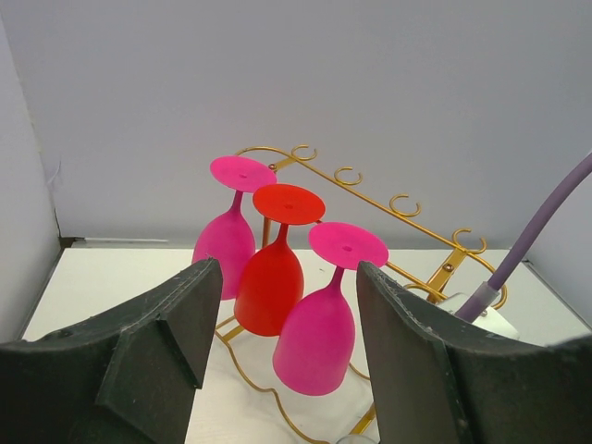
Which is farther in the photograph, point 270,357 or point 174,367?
point 270,357

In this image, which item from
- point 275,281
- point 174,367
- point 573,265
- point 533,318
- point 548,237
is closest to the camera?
point 174,367

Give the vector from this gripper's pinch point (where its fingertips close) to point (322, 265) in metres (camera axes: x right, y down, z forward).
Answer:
(0.054, 0.074, 0.659)

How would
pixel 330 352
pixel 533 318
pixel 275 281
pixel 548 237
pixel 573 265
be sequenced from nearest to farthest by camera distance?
pixel 330 352
pixel 275 281
pixel 533 318
pixel 573 265
pixel 548 237

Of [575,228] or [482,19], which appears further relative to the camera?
[575,228]

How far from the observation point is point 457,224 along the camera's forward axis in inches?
37.14

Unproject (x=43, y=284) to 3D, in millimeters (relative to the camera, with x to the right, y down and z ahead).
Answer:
(-481, 110, 670)

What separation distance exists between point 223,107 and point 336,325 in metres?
0.47

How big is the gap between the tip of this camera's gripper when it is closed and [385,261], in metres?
0.18

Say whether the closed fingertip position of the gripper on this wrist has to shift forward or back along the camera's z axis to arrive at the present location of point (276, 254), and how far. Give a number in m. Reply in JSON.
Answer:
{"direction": "forward", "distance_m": 0.245}

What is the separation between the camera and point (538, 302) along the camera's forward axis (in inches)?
32.93

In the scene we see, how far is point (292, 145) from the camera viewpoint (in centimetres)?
72.2

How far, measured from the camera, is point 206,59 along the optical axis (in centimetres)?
59.6

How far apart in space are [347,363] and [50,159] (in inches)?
24.82

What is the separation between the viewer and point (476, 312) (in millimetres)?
226

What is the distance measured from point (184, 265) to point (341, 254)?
1.662ft

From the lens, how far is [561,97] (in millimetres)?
767

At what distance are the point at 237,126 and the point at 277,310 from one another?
40.1cm

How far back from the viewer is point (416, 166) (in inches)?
31.83

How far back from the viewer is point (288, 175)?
2.499 feet

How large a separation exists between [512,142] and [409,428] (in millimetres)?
902

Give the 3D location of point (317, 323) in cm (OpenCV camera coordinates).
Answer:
(1.7, 9.4, 34.9)

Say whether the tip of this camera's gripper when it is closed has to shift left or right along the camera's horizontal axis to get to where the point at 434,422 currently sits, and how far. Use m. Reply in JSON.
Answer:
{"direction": "right", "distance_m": 0.029}

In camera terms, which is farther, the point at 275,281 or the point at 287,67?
the point at 287,67

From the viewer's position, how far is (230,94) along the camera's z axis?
0.64 metres

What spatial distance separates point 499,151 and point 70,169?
89.9cm

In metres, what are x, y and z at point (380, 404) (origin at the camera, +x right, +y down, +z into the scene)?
(0.023, 0.050, 0.101)
